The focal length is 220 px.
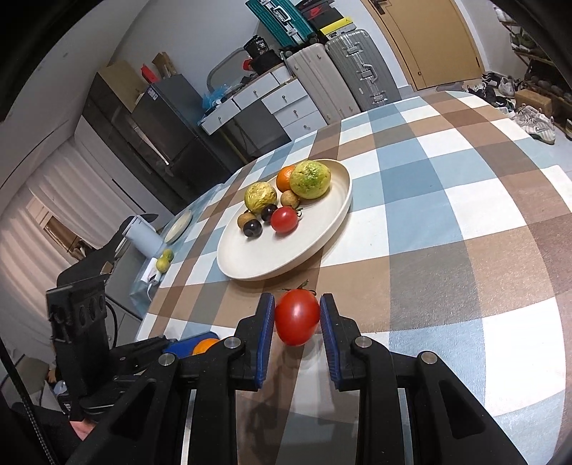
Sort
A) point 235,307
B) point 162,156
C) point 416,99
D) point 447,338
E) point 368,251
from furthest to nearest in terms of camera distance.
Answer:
point 162,156 → point 416,99 → point 235,307 → point 368,251 → point 447,338

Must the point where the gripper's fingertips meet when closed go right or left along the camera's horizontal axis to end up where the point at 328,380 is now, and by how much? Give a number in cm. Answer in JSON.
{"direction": "right", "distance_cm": 2.1}

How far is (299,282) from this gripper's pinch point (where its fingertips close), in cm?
7.8

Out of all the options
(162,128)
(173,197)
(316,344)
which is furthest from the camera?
(173,197)

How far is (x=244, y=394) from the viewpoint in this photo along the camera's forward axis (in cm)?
15.5

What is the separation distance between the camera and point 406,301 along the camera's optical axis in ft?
0.45

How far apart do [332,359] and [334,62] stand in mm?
1760

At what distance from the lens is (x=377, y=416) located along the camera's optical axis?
0.04m

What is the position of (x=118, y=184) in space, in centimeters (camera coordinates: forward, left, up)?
(241.5, 271.2, 96.7)

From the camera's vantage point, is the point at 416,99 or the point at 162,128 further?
the point at 162,128

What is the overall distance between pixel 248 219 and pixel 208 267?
10.8cm

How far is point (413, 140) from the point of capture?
25.1cm

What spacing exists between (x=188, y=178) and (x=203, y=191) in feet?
0.76

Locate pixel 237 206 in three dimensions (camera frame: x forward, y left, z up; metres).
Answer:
(0.430, 0.119, 0.084)

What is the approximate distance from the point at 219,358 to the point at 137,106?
2588mm

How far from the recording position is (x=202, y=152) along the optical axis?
1880 millimetres

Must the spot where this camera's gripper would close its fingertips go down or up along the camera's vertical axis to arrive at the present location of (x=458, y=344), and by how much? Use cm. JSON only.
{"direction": "down", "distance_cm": 2.3}

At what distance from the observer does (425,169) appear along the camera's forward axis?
0.20 m

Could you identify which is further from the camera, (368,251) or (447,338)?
(368,251)

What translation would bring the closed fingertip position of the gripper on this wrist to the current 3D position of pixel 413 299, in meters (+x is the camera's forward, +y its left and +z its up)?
(0.006, -0.081, 0.000)

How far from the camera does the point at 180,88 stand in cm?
157.5

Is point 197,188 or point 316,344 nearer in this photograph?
point 316,344

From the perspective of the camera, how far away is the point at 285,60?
47.30 inches

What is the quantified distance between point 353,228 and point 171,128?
2.28 m

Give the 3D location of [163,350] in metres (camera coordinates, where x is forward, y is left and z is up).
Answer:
(0.177, 0.135, -0.105)

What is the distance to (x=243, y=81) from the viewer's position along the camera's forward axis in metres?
1.52

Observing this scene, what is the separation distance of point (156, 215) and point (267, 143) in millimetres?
1365
